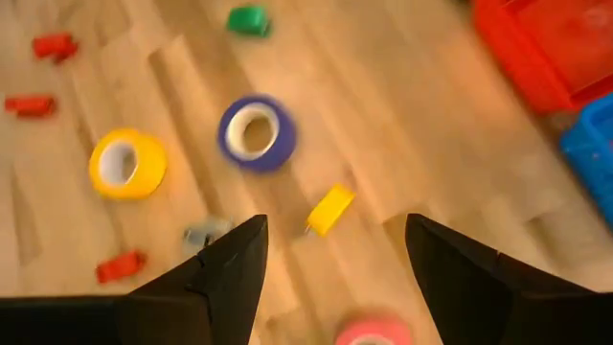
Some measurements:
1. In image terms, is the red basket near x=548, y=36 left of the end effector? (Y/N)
N.
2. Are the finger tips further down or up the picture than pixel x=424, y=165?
The finger tips are further down in the picture.
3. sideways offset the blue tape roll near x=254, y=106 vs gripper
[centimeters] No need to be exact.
Estimate: 6 centimeters to the left.
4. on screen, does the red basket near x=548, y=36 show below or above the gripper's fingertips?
In the photo, the red basket near x=548, y=36 is above the gripper's fingertips.
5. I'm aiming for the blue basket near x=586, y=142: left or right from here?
Looks like right.
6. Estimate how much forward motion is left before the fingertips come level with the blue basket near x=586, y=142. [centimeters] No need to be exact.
Looks like 8 centimeters.
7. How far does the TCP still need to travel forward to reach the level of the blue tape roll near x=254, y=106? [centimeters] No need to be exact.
16 centimeters in the pointing direction.
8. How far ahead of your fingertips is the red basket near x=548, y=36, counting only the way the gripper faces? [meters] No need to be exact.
0.16 meters.
